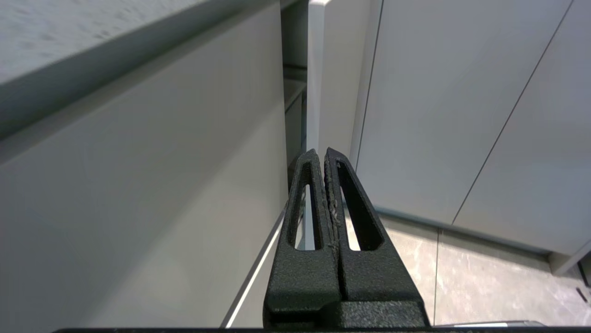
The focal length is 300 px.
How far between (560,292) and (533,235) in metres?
0.198

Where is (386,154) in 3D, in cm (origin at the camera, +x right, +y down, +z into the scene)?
(26.8, -4.6, 86.5)

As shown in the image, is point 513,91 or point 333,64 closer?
point 333,64

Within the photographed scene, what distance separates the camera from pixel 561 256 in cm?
86.5

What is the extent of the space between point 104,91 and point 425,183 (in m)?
0.871

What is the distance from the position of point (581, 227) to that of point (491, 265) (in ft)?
0.865

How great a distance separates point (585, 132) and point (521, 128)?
112 millimetres

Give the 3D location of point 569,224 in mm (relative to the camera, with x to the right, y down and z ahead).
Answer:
(721, 140, 768)

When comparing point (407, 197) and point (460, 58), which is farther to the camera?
point (407, 197)

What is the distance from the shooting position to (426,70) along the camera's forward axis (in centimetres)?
67.1

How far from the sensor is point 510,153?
721 mm

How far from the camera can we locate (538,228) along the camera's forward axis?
821mm

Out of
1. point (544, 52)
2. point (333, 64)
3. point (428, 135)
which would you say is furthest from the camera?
point (428, 135)

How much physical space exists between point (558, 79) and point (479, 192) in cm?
34.2

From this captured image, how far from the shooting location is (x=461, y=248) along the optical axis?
988 mm

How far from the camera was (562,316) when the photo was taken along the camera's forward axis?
818 mm

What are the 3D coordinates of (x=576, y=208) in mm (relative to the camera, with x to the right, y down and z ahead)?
(707, 97, 737)

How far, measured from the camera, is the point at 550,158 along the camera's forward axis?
0.691m

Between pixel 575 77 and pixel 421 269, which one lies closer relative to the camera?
pixel 575 77

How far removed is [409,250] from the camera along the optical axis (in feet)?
3.264

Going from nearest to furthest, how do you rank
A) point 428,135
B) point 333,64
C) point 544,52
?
1. point 333,64
2. point 544,52
3. point 428,135

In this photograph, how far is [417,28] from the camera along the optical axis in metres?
0.622
